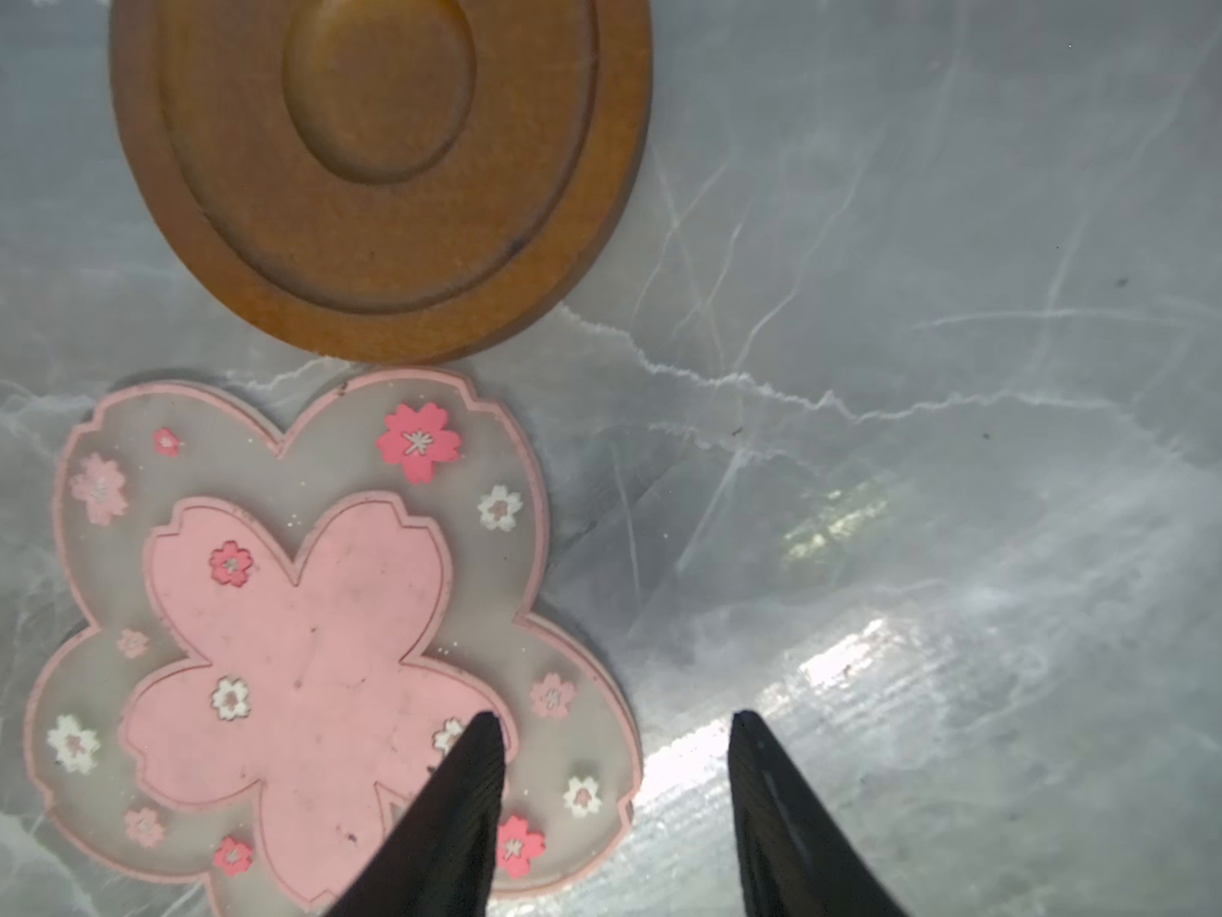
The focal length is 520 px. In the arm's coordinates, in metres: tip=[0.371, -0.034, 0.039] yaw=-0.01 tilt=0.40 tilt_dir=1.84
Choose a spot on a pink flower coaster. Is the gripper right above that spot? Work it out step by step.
Pink flower coaster: at (320, 635)
Going straight down, the gripper lands at: (620, 669)
Gap right in the image ≈ -0.072 m
Gap up in the image ≈ 0.005 m
Image right, in the arm's axes = (cos(yaw), sin(yaw)) = (cos(-0.01), sin(-0.01)) = (1.000, -0.010)
Image up, in the arm's axes = (-sin(yaw), cos(yaw)) = (0.010, 1.000)
Move = gap right * image right + gap up * image up = -0.072 * (1.000, -0.010) + 0.005 * (0.010, 1.000) = (-0.072, 0.006) m
Goal = tip + move = (0.371, -0.034) + (-0.072, 0.006) = (0.299, -0.028) m
Length of the move = sqrt((-0.072)^2 + 0.006^2) = 0.072 m
Lined up (within 0.02 m)? 0.072 >= 0.02, so no
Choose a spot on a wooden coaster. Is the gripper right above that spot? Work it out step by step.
Wooden coaster: at (375, 166)
Going straight down, the gripper lands at: (620, 669)
Gap right in the image ≈ -0.049 m
Gap up in the image ≈ 0.103 m
Image right, in the arm's axes = (cos(yaw), sin(yaw)) = (cos(-0.01), sin(-0.01)) = (1.000, -0.010)
Image up, in the arm's axes = (-sin(yaw), cos(yaw)) = (0.010, 1.000)
Move = gap right * image right + gap up * image up = -0.049 * (1.000, -0.010) + 0.103 * (0.010, 1.000) = (-0.048, 0.103) m
Goal = tip + move = (0.371, -0.034) + (-0.048, 0.103) = (0.323, 0.069) m
Length of the move = sqrt((-0.048)^2 + 0.103^2) = 0.114 m
Lined up (within 0.02 m)? 0.114 >= 0.02, so no
